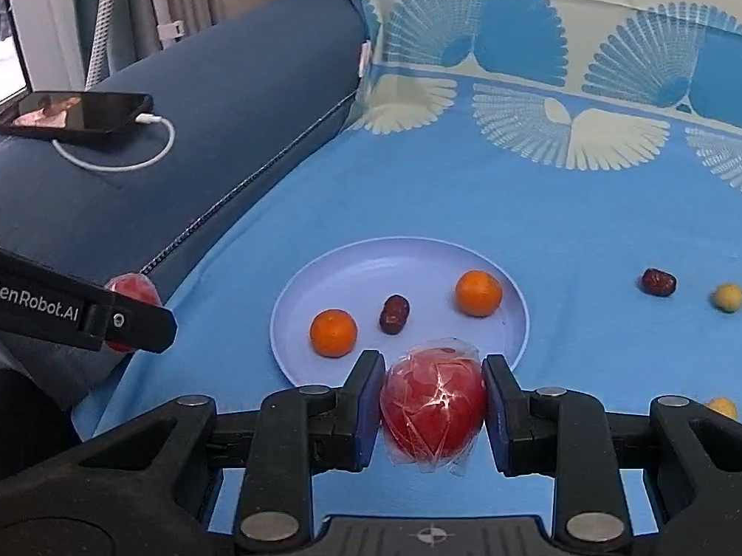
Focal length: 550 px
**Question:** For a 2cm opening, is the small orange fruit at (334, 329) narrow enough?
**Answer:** no

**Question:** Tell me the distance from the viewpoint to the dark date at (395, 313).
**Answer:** About 42.9cm.

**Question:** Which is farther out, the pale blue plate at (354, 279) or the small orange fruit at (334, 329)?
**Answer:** The pale blue plate is the farther one.

